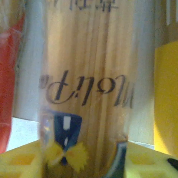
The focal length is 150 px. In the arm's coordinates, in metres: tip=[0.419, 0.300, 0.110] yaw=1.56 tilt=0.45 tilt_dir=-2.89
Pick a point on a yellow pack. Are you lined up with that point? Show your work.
Yellow pack: at (176, 92)
Where the gripper would land: (80, 144)
Error right in the image ≈ 0.055 m
Error up in the image ≈ 0.033 m
Image right, in the arm's axes = (cos(yaw), sin(yaw)) = (cos(1.56), sin(1.56)) = (0.011, 1.000)
Image up, in the arm's axes = (-sin(yaw), cos(yaw)) = (-1.000, 0.011)
Move = error right × image right + error up × image up = 0.055 × (0.011, 1.000) + 0.033 × (-1.000, 0.011) = (-0.032, 0.055) m
Goal = tip + move = (0.419, 0.300) + (-0.032, 0.055) = (0.387, 0.355) m
Distance to move = √((-0.032)² + 0.055²) = 0.064 m
Lined up (within 0.02 m)? 0.064 ≥ 0.02, so no
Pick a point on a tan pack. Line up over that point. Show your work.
Tan pack: at (86, 67)
Where the gripper would land: (80, 144)
Error right in the image ≈ 0.007 m
Error up in the image ≈ 0.045 m
Image right, in the arm's axes = (cos(yaw), sin(yaw)) = (cos(1.56), sin(1.56)) = (0.011, 1.000)
Image up, in the arm's axes = (-sin(yaw), cos(yaw)) = (-1.000, 0.011)
Move = error right × image right + error up × image up = 0.007 × (0.011, 1.000) + 0.045 × (-1.000, 0.011) = (-0.045, 0.007) m
Goal = tip + move = (0.419, 0.300) + (-0.045, 0.007) = (0.374, 0.307) m
Distance to move = √((-0.045)² + 0.007²) = 0.046 m
Already lined up (within 0.02 m)? 0.046 ≥ 0.02, so no
